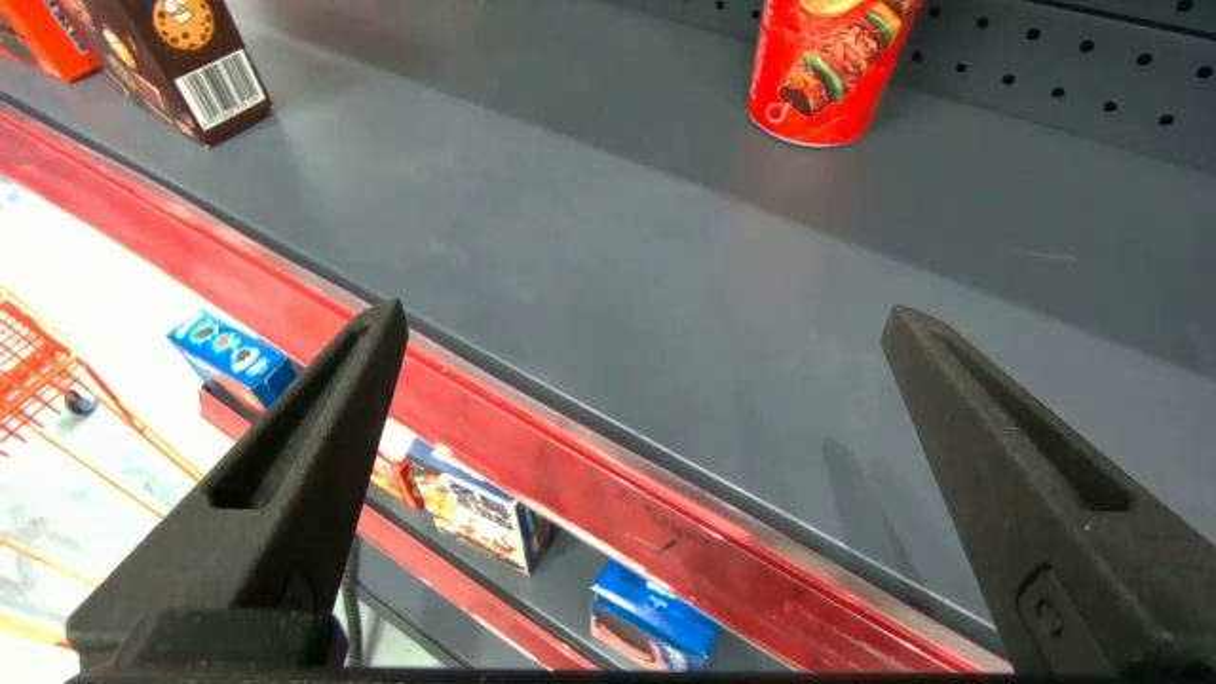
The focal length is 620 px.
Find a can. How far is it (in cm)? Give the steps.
Location: (829, 44)
Edge pixels: (753, 73), (892, 73)
Size in the image = 892 − 753 = 139 px
Physical size ≈ 6.3 cm
Distance = focal length × physical size ÷ size in the image = 620 × 6.3 ÷ 139 = 28.1 cm
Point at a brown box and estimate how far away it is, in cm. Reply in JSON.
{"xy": [166, 40], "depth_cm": 26.0}
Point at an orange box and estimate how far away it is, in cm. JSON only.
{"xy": [40, 35], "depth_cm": 30.1}
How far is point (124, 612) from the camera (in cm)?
6.2
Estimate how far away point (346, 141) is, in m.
0.290
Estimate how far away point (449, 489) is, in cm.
49.6
